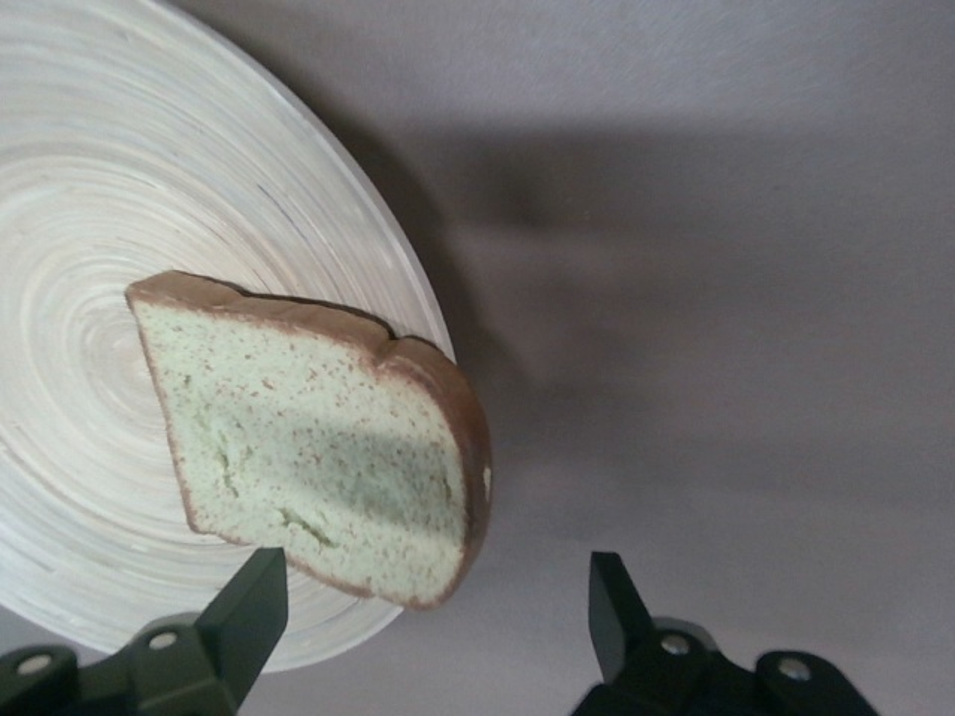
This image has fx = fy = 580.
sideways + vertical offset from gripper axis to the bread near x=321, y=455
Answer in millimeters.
Shift 46 mm to the left and 20 mm up.
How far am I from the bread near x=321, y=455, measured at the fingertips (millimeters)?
Around 69 mm, I'd say.
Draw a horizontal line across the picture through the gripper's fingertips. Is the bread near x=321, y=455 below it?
No.
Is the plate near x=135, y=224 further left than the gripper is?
yes
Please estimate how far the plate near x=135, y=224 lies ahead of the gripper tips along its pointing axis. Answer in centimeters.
About 7.1 cm, forward only.
